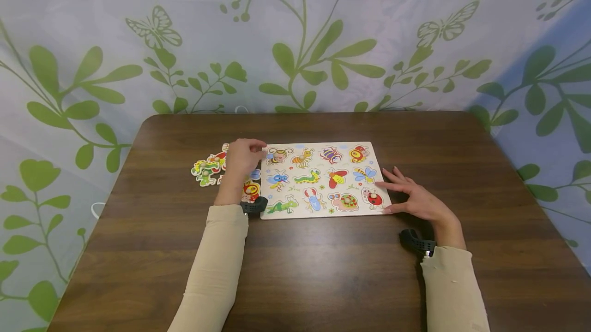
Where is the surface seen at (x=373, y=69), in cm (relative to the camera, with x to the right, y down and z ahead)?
(19.9, -26.2, 52.5)

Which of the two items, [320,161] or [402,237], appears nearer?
[402,237]

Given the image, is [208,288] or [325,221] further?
[325,221]

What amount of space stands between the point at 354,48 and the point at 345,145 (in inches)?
9.98

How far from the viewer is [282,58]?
0.504 meters

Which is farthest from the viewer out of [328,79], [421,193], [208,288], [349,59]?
[328,79]

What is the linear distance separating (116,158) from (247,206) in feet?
1.342

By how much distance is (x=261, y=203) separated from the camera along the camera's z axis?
453 millimetres

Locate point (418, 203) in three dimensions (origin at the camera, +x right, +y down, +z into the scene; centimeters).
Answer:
(25.3, 8.2, 43.3)

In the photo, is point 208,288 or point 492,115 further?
point 492,115

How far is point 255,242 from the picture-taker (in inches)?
17.43

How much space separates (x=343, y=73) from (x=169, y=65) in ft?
1.413

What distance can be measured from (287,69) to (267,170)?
28.0cm

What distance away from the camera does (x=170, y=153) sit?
0.567m

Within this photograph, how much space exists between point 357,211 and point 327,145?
0.690ft

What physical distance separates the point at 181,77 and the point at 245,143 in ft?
0.918

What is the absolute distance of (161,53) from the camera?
0.502 meters

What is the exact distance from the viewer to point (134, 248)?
0.435 meters

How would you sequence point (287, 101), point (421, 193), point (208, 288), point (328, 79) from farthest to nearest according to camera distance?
point (287, 101) > point (328, 79) > point (421, 193) > point (208, 288)

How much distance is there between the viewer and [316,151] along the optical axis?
57.4cm

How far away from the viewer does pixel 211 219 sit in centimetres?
40.6

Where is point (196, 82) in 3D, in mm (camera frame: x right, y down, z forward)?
(-249, -245, 568)

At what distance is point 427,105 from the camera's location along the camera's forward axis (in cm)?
66.8
